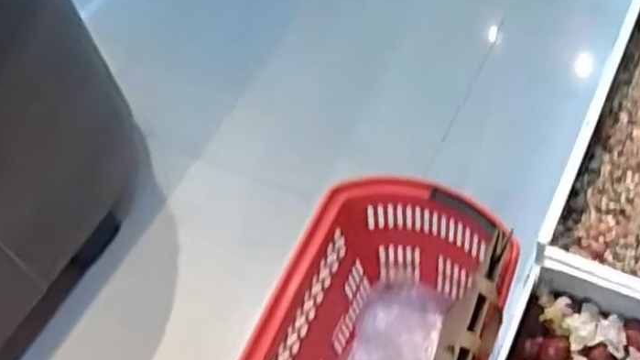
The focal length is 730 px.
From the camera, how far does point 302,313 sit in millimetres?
1159

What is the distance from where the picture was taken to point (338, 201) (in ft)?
3.77

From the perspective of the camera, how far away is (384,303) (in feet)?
4.51

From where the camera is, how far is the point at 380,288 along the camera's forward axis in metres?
1.34

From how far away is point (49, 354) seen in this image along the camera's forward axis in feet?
5.08

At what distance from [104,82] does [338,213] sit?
620 millimetres

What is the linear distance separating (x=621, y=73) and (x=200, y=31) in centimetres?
166.2

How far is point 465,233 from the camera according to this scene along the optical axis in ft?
3.97

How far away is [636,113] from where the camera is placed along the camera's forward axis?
2.350 ft

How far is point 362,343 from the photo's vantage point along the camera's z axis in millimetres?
1328

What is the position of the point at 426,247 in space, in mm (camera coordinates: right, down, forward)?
(183, 113, 1241)

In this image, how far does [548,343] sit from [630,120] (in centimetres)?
25.7

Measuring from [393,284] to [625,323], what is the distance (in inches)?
30.34

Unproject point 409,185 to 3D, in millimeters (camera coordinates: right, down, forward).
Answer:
(145, 8, 1159)

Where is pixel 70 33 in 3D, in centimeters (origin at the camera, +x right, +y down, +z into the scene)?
(-45.1, -27.6, 143.3)

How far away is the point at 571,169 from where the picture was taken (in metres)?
0.63
